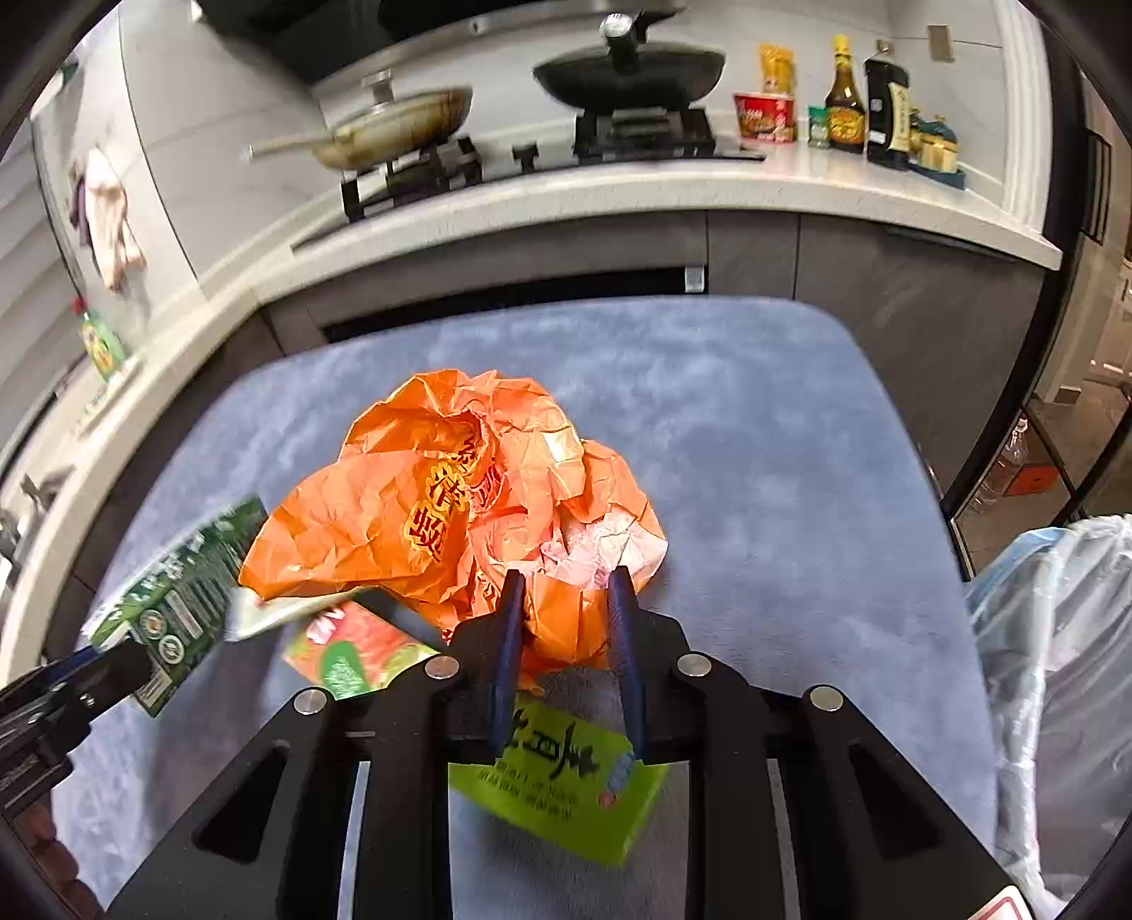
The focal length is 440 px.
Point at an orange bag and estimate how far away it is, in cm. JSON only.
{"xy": [461, 480], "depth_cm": 13.1}
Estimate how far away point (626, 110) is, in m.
0.503
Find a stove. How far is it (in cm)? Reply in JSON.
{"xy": [634, 135], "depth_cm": 55.5}
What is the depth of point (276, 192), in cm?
64.0
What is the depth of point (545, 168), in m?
0.493
